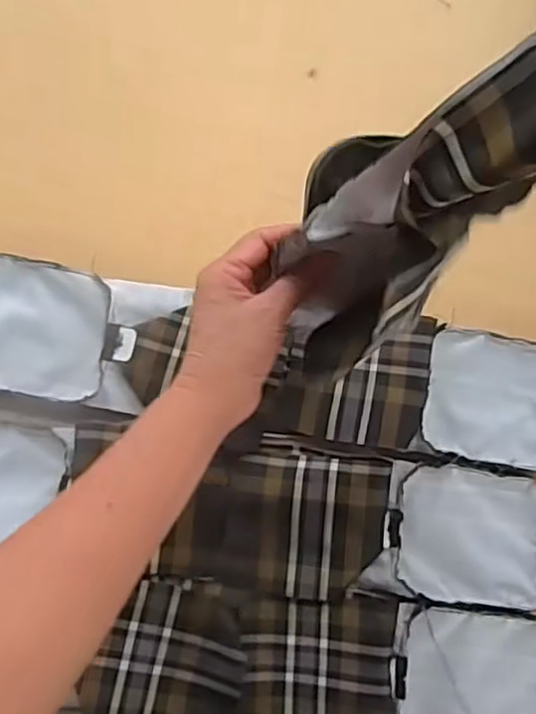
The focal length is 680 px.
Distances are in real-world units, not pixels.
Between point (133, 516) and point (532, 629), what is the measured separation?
1.267 feet

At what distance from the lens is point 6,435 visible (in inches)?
21.90

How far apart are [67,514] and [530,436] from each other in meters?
0.423

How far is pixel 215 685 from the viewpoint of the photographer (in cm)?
55.4

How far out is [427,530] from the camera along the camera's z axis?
58.6 cm

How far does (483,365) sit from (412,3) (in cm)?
35.0

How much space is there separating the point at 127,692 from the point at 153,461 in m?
0.270

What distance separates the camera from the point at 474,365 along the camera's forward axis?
0.608 m

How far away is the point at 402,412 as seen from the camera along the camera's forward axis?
577mm

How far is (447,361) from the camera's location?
0.605 meters

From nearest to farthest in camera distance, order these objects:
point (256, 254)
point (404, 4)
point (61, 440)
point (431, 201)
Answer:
1. point (431, 201)
2. point (256, 254)
3. point (61, 440)
4. point (404, 4)

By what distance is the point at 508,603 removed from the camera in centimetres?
57.6

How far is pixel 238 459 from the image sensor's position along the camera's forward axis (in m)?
0.599

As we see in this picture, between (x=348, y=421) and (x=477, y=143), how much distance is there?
33.9 centimetres

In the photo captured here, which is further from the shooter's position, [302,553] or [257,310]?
[302,553]

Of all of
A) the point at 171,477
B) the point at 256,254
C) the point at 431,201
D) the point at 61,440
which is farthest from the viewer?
the point at 61,440

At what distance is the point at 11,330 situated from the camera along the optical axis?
22.45 inches

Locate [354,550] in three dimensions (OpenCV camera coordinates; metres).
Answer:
(0.071, 0.159, 0.572)

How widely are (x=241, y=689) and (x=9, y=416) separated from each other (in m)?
0.288

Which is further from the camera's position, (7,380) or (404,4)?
(404,4)

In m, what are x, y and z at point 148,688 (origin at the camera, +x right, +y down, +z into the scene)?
(-0.094, 0.261, 0.550)

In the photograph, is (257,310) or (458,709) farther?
(458,709)

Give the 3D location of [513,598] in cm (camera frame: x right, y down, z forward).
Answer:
(20.2, 19.8, 57.8)
